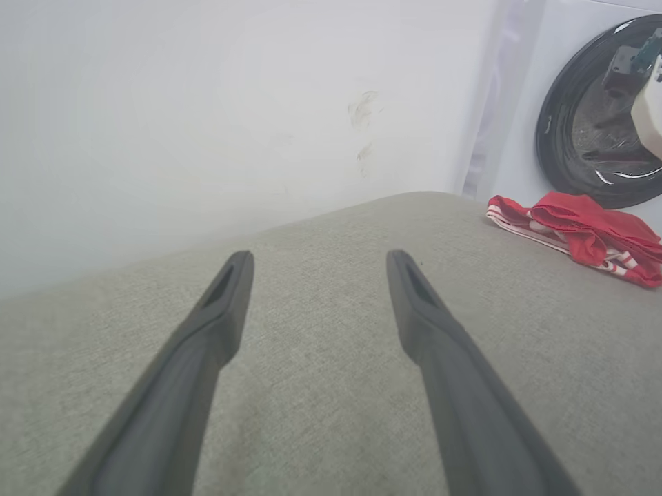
Guess how far the garment near (587, 233) is from the lens.
=> roughly 35.4 cm
camera to the white wall near (99, 138) distance pls
=> roughly 40.9 cm
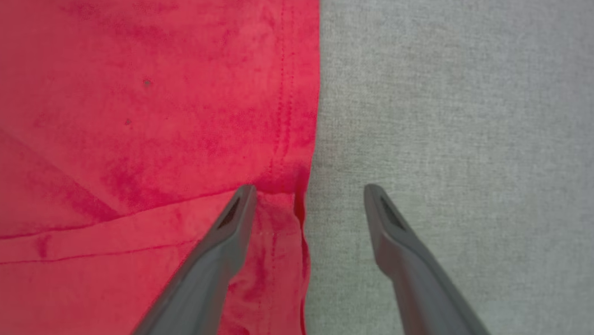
Guess how far the surface at (236, 184) is from the lens.
=> roughly 12.2 cm
camera to the hem near (307, 90) distance pls
=> roughly 12.9 cm
